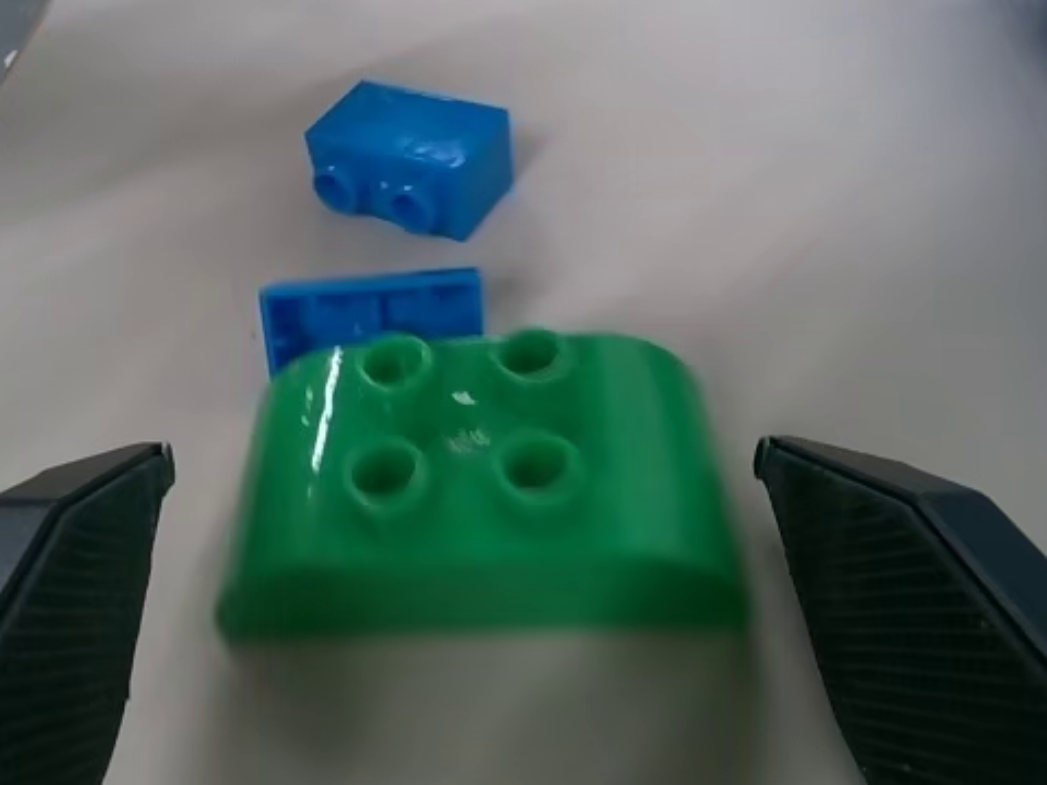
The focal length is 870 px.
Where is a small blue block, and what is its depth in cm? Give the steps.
Pixel: (407, 158)
Opposite edges: (307, 141), (513, 181)
Apparent size = sqrt((513 - 307)^2 + (181 - 141)^2) = 210 px
Actual size ≈ 3.6 cm
Depth = focal length * actual size / apparent size = 870 * 3.6 / 210 = 14.9 cm
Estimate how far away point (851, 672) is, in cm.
8.1
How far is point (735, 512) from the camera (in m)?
0.104
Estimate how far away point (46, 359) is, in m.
0.140
